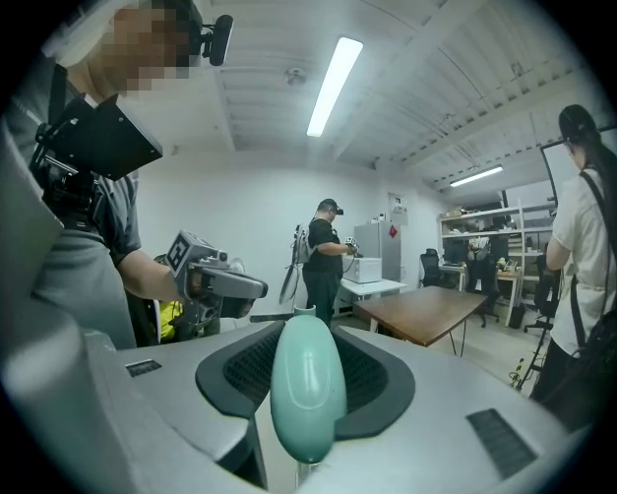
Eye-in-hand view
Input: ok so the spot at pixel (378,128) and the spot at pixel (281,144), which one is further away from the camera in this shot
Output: the spot at pixel (281,144)
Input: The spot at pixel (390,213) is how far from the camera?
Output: 2.72 meters
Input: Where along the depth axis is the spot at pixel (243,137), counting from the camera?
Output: 2.20 meters
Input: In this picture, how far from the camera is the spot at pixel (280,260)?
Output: 2.42 meters
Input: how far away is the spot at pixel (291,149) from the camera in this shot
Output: 2.52 meters
